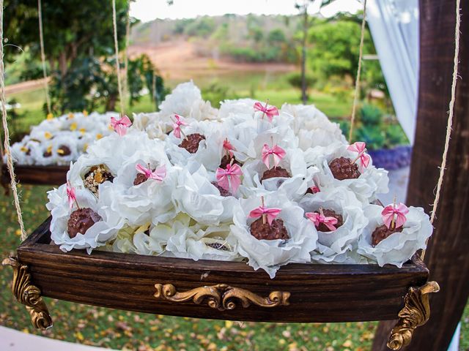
How far away from the viewer does the nut topped truffle at x=344, y=169 sit?

Roughly 80.6cm.

Checking: how far is the pink ribbon bow at x=322, y=220 from my camera right now?

Roughly 73.3cm.

depth from camera for the pink satin ribbon at x=265, y=211

Roughly 70.5cm.

What depth would a depth sensor at the camera report for the wooden tray at x=220, y=285?

Roughly 73.2cm.

what's the real distance the point at x=92, y=245 to the wooden tray at x=220, y=285

Roughly 13.8cm.

Can you tell how far the white flower-shaped wrapper at x=274, y=247 is from the camera?

Roughly 69.5cm.

